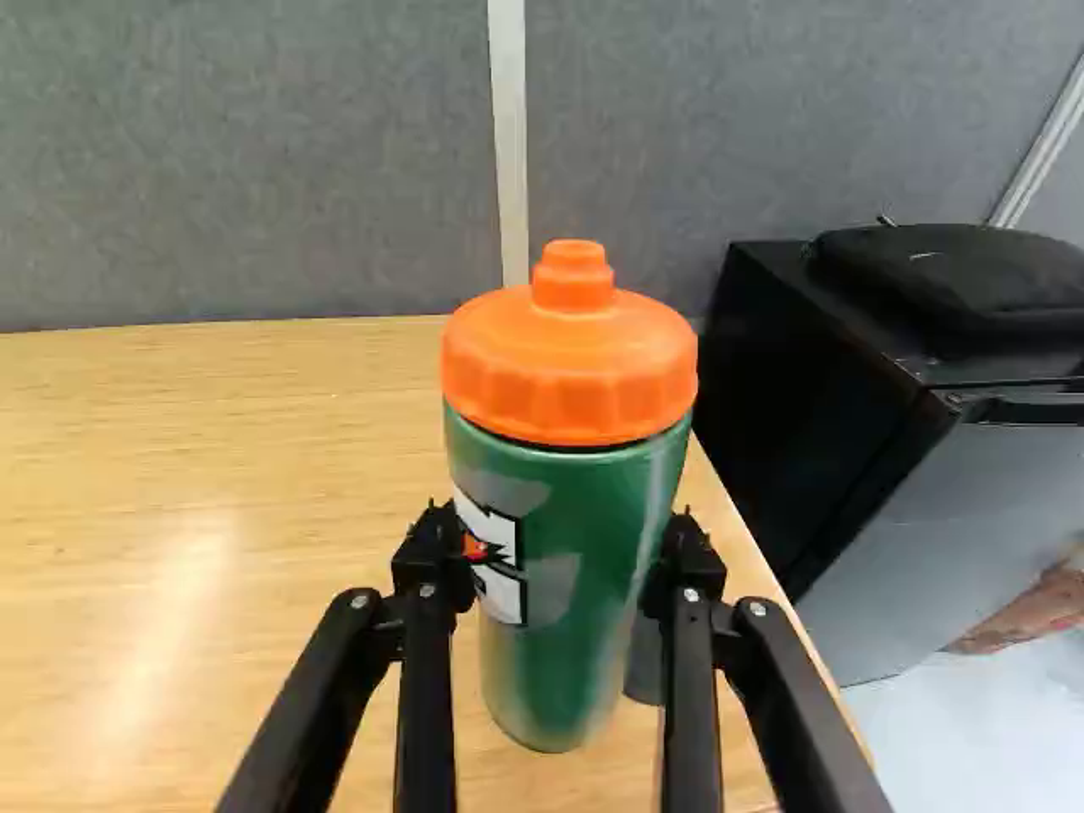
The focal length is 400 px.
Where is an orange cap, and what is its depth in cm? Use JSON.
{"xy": [566, 359], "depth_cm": 8.8}
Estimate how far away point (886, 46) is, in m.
0.52
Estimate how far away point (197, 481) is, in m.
0.38
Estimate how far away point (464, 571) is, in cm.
13.3
